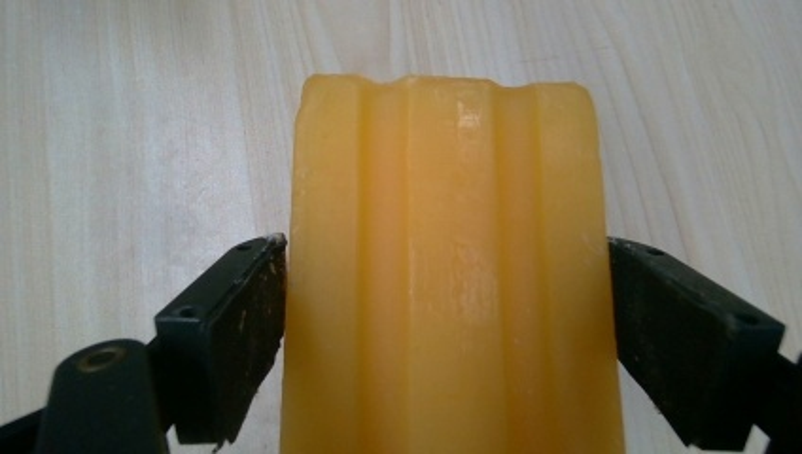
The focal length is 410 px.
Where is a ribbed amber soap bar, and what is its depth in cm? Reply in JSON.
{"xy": [449, 352], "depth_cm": 7.5}
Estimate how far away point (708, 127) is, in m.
0.193
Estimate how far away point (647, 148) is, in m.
0.189
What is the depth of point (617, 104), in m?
0.192
